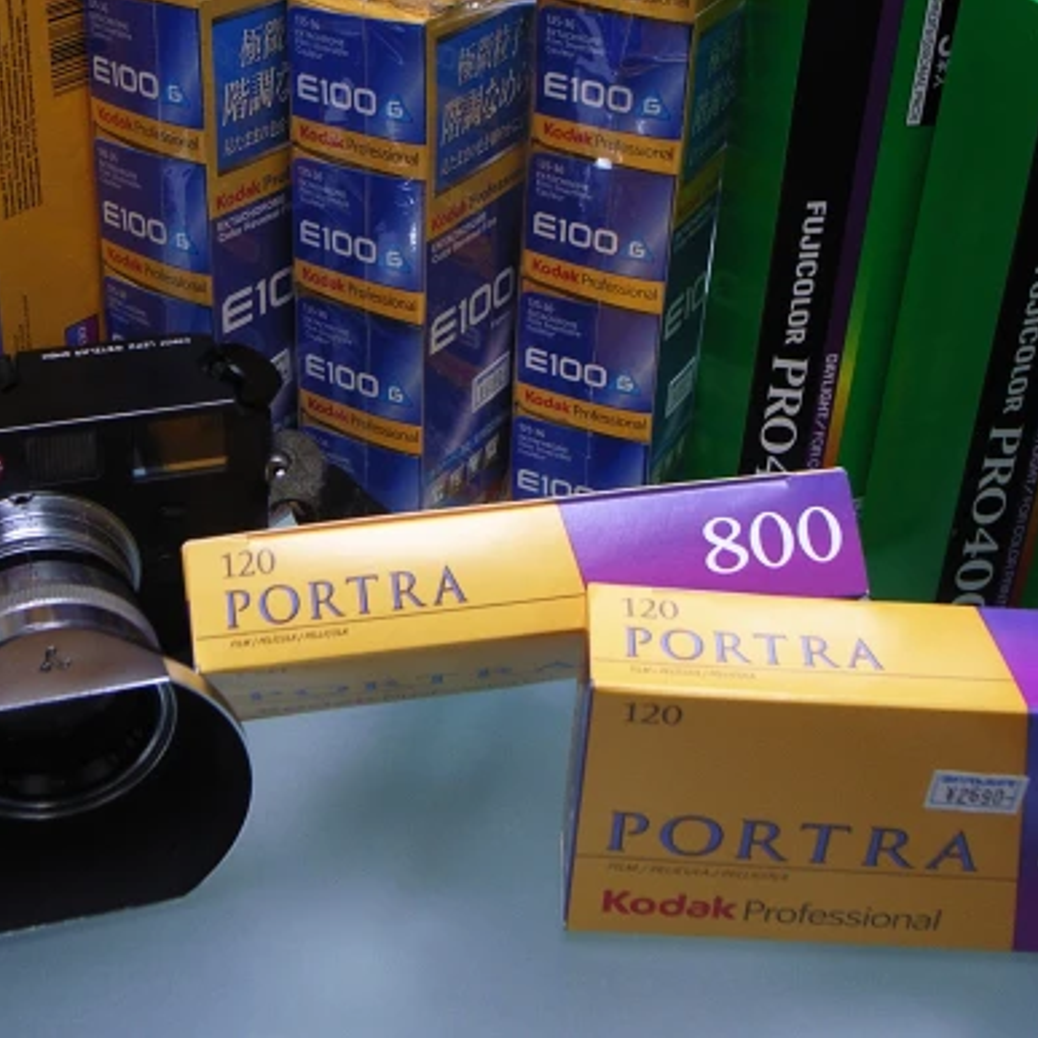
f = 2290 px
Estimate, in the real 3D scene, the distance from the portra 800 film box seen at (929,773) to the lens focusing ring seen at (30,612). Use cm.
17.6 cm
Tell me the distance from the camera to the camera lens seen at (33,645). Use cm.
44.2 cm
